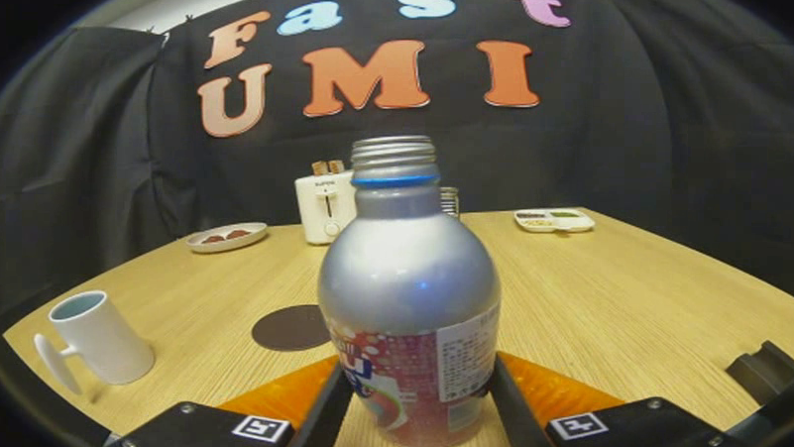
object width the bottle @ column 409, row 322: 6.4 centimeters.
the bottle @ column 409, row 322 range from camera: 9.7 centimeters.
